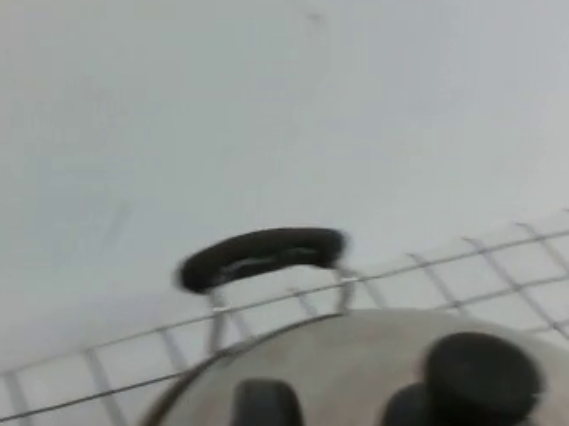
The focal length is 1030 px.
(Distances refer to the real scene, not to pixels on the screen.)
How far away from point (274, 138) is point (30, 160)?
14.9cm

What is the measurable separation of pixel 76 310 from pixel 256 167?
0.14 m

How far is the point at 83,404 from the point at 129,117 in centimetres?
16.5

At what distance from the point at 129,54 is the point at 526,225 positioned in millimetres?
372

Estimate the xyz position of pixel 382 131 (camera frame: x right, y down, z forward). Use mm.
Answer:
(60, -51, 653)

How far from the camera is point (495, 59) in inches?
26.40

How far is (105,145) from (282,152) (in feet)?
0.38

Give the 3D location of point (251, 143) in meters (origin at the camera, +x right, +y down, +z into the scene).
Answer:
(-0.019, -0.040, 0.601)

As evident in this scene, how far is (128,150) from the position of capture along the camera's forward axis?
557mm

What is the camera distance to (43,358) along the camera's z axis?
60.6 centimetres

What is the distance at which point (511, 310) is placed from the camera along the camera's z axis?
697 mm

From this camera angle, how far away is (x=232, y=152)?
596mm

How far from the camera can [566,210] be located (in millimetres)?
804

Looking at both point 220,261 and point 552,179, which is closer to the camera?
point 220,261

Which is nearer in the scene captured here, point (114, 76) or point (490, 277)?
point (114, 76)

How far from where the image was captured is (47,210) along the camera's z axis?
1.808 feet

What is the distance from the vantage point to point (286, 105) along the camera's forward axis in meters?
0.60

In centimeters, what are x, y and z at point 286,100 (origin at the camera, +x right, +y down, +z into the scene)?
(0.1, -6.5, 59.6)

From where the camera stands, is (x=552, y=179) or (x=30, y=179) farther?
(x=552, y=179)

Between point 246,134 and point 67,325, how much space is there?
15.4 cm

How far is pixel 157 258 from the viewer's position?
611 millimetres
